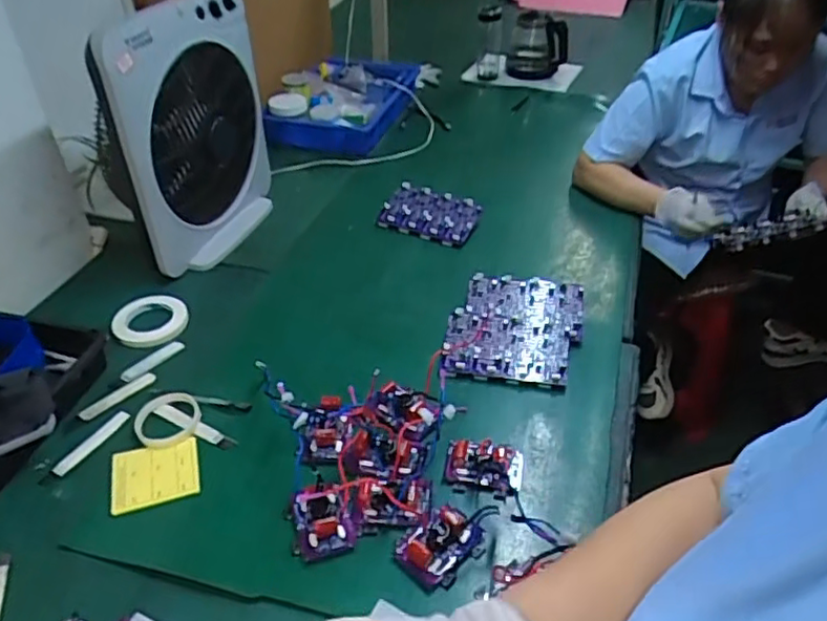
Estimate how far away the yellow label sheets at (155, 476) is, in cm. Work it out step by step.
Opposite edges: (110, 486), (199, 466)
Actual size ≈ 11.9 cm
Apparent size = √((199 − 110)² + (486 − 466)²) = 91 px
Focal length ≈ 670 px
Depth = focal length × actual size ÷ apparent size = 670 × 11.9 ÷ 91 = 87.6 cm
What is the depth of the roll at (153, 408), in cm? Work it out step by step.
Opposite edges: (134, 420), (200, 420)
Actual size ≈ 9.3 cm
Apparent size = 200 − 134 = 66 px
Depth = focal length × actual size ÷ apparent size = 670 × 9.3 ÷ 66 = 94.4 cm
